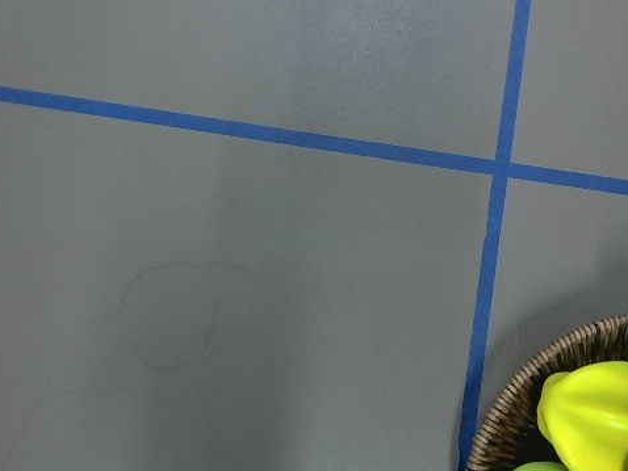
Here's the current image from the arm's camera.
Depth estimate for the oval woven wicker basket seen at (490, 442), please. 351 mm.
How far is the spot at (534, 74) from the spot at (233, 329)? 262 mm.
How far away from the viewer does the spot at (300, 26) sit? 412 mm.
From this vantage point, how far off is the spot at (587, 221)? 395 mm.
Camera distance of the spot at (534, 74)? 407 mm.
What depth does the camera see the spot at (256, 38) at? 411 mm.
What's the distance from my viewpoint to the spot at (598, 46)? 409 mm.
